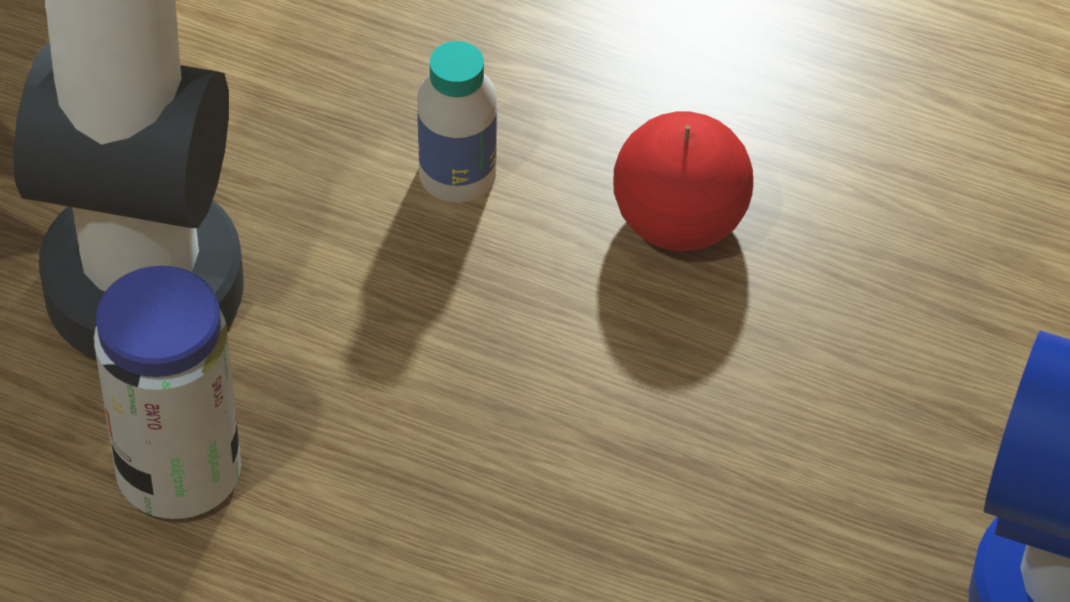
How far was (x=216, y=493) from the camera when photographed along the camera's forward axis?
1650 millimetres

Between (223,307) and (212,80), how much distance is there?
0.149 m

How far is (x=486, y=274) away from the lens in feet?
5.779

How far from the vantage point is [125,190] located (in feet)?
5.291

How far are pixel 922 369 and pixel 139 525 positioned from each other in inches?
17.16

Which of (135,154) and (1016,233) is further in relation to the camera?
(1016,233)

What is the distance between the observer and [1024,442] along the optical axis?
1.336 m

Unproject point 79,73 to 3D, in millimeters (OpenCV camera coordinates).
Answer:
(-228, -114, 1571)

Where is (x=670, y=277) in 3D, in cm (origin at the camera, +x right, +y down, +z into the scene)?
(7.6, -1.3, 176.2)

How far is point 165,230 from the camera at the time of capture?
1667mm

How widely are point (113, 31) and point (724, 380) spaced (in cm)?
39.9

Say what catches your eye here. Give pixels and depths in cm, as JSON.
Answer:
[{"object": "jar", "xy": [168, 391], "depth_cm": 156.2}]

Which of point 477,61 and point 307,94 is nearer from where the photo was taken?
point 477,61

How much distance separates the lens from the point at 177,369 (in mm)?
1554

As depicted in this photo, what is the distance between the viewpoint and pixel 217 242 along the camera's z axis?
172.8 centimetres

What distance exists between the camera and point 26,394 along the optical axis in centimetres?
170.7

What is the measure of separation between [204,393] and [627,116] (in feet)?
1.220

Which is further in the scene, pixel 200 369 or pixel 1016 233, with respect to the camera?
pixel 1016 233
